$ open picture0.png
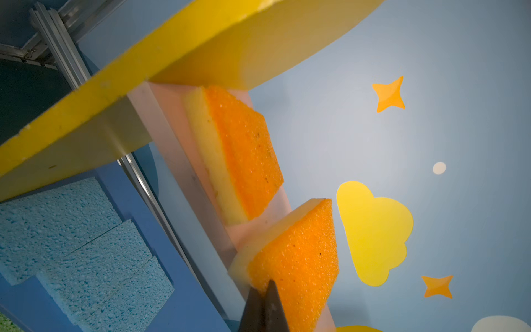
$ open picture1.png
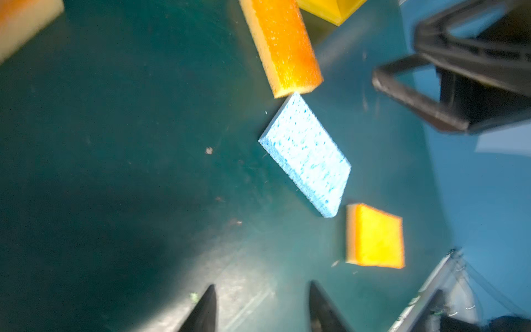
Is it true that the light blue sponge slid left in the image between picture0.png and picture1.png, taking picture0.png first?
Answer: no
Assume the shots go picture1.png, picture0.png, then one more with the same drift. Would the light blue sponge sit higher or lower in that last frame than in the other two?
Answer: lower
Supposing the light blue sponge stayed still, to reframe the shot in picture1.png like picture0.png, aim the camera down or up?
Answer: up
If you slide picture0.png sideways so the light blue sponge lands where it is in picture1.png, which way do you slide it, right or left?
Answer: right
